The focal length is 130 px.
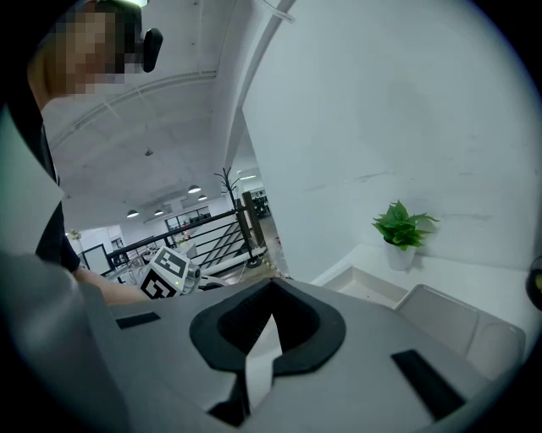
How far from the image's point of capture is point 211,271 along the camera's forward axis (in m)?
2.20

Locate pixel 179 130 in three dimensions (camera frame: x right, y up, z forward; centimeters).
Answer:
(-247.4, 220.5, 256.4)

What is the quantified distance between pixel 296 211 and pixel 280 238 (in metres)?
0.52

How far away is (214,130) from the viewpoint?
2929mm

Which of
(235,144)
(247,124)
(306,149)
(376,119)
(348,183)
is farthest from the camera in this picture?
(235,144)

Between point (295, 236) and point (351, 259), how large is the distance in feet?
2.05

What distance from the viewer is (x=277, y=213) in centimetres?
124.8

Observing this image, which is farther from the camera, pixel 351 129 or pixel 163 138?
pixel 163 138

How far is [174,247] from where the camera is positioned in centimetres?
155.5

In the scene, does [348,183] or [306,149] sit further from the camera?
[306,149]

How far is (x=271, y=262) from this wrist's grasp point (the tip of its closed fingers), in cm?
220.6

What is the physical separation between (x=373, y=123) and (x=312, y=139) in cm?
31.1

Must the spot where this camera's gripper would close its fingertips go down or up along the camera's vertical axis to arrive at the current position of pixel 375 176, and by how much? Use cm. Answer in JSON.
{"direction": "up", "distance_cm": 18.8}

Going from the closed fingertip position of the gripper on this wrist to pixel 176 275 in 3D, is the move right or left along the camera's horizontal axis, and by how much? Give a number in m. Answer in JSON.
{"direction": "left", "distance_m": 0.148}

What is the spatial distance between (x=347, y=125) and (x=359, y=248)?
0.51 metres

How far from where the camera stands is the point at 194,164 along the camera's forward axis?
4.34 m

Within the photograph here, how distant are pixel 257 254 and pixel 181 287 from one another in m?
2.37

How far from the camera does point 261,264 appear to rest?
2.19m

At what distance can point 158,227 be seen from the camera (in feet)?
14.01

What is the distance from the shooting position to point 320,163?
59.2 centimetres

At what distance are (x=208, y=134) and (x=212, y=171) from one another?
6.109 ft

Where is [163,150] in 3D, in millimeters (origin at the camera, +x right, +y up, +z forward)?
(-3337, 1933, 2967)

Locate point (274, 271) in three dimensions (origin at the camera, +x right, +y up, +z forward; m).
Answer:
(0.032, -0.876, 1.849)

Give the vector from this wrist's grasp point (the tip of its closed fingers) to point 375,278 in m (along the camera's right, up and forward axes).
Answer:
(0.256, -0.104, 0.133)

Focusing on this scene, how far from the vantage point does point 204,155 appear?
421.4 cm

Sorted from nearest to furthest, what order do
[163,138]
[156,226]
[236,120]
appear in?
[236,120]
[163,138]
[156,226]

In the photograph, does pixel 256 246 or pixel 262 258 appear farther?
pixel 256 246
